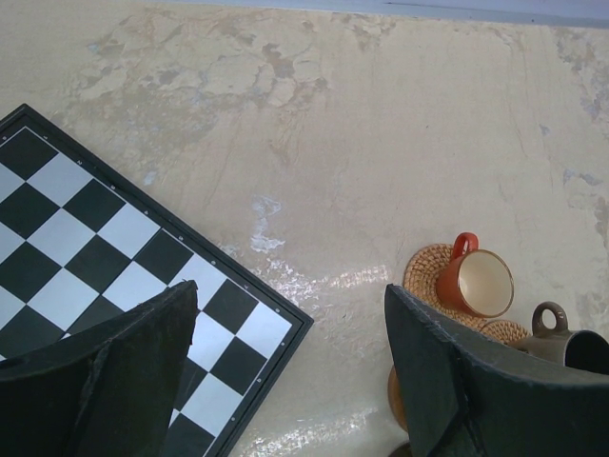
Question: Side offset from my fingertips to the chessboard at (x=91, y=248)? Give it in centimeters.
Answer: 17.0 left

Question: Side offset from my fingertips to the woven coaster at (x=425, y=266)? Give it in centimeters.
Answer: 13.4 right

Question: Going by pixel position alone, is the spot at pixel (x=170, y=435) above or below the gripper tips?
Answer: below

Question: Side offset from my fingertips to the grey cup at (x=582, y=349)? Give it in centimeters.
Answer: 26.1 right

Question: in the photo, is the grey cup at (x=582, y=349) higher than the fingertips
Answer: no

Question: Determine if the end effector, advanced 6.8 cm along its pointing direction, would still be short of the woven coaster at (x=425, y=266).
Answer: yes

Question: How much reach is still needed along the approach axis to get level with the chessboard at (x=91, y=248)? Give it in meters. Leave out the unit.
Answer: 0.111

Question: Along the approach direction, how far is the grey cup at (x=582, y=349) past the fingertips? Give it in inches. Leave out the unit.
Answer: 2.5

